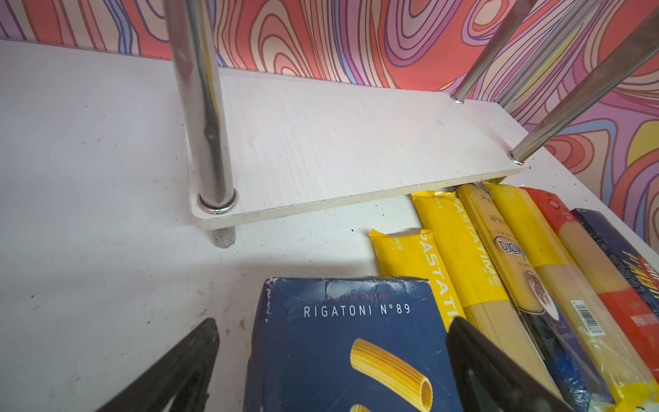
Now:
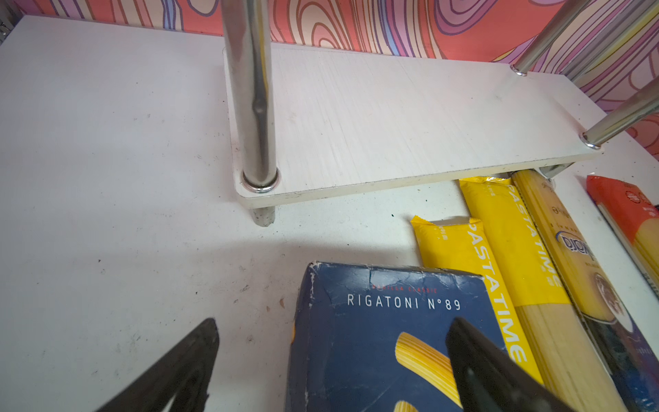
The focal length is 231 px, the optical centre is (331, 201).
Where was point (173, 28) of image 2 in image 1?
[129, 52]
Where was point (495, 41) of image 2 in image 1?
[438, 73]
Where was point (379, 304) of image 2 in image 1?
[334, 313]
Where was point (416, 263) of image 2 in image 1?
[374, 273]
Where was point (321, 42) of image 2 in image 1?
[283, 70]
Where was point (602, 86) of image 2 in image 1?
[526, 112]
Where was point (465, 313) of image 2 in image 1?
[414, 316]
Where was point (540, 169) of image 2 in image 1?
[479, 183]
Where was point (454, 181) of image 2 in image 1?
[407, 196]
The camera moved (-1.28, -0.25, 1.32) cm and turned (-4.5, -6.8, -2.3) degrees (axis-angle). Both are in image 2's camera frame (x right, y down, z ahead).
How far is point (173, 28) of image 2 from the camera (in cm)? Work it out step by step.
Same point in image 1: (129, 52)
Lens distortion: small, but non-square pixels can throw off triangulation
Estimated depth ≈ 39.5 cm
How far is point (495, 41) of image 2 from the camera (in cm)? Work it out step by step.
Same point in image 1: (438, 73)
Lens distortion: small, but non-square pixels can throw off triangulation
Estimated depth ≈ 54.4 cm
